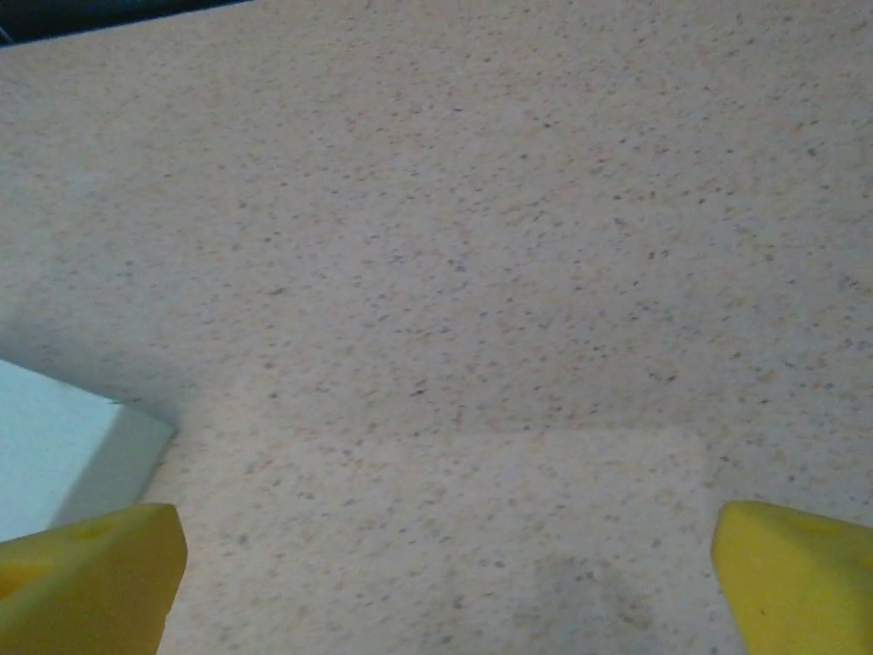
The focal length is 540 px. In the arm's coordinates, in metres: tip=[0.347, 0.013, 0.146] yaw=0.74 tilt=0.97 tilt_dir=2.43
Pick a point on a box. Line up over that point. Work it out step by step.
Box: at (42, 457)
Going straight down, the gripper lands at: (507, 581)
Gap right in the picture ~ -0.197 m
Gap up in the picture ~ 0.050 m
Picture right, in the arm's axes = (cos(yaw), sin(yaw)) = (cos(0.74), sin(0.74)) = (0.738, 0.674)
Picture up, in the arm's axes = (-sin(yaw), cos(yaw)) = (-0.674, 0.738)
Move = gap right * picture right + gap up * picture up = -0.197 * (0.738, 0.674) + 0.050 * (-0.674, 0.738) = (-0.179, -0.096) m
Target = tip + move = (0.347, 0.013) + (-0.179, -0.096) = (0.168, -0.083) m
Distance to move = sqrt((-0.179)**2 + (-0.096)**2) = 0.203 m
Lined up to begin with (within 0.02 m)? 0.203 >= 0.02, so no
